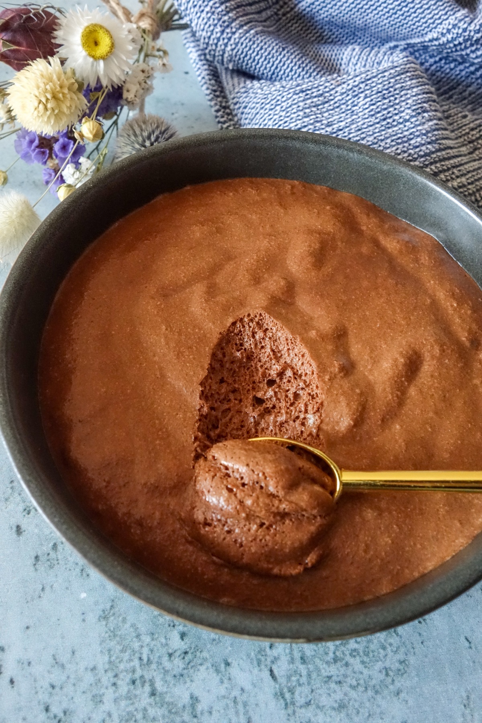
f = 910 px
breadth of the white daisy flower at x=95, y=46 (centimetres) ... 3.8
line length the cream dried flower at x=45, y=97 to the scoop of mousse at x=262, y=507 (centimetres) ... 20.1
width (the scoop of mousse at x=262, y=507) (centimetres) ... 5.7
the cream dried flower at x=45, y=97 width (real) (centimetres) ... 3.2
